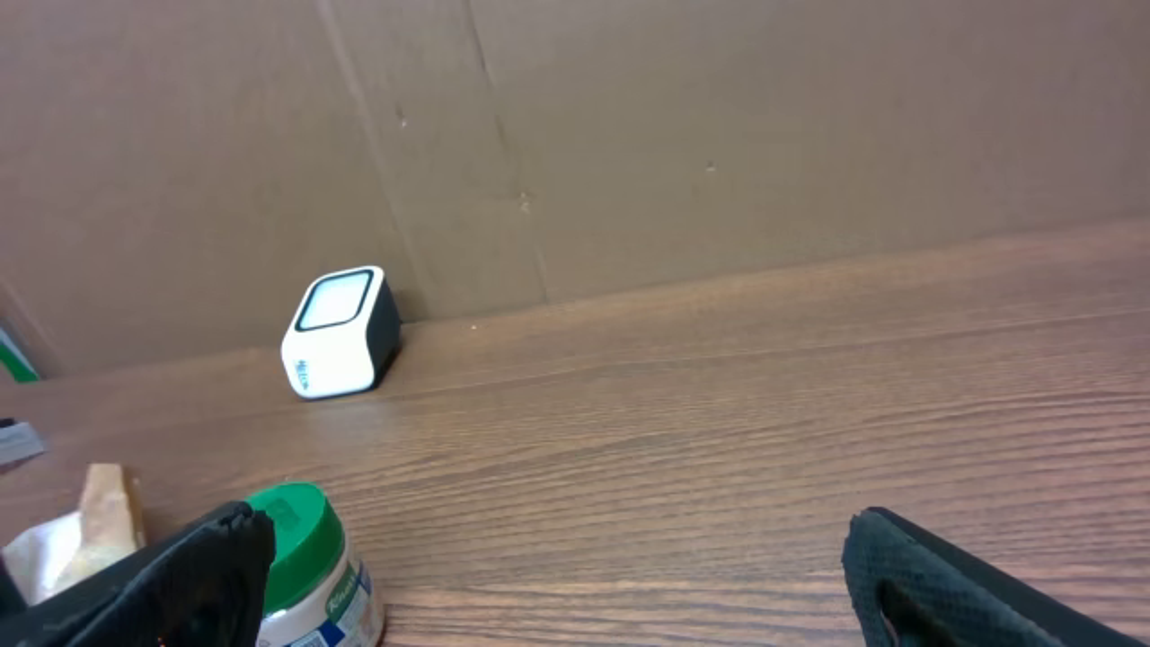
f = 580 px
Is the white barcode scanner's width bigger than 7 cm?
yes
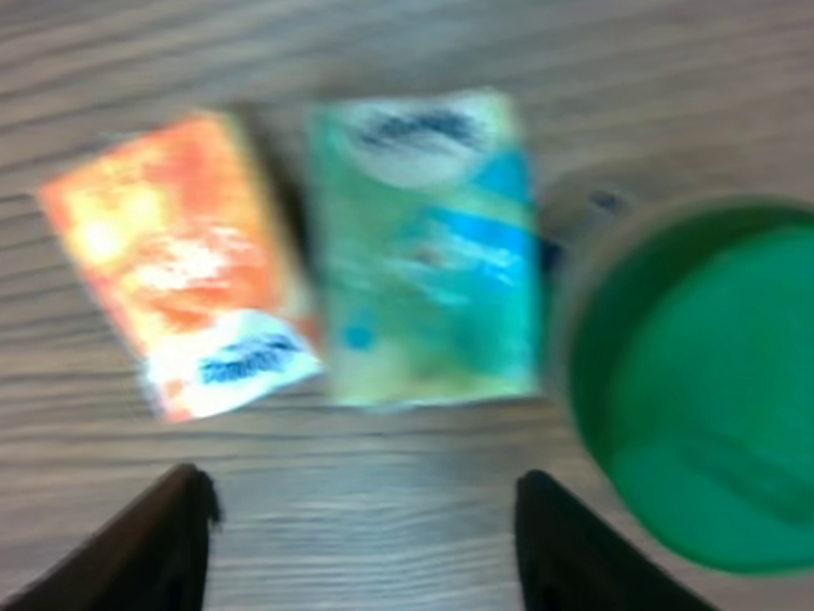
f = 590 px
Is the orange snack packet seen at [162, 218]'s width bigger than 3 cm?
yes
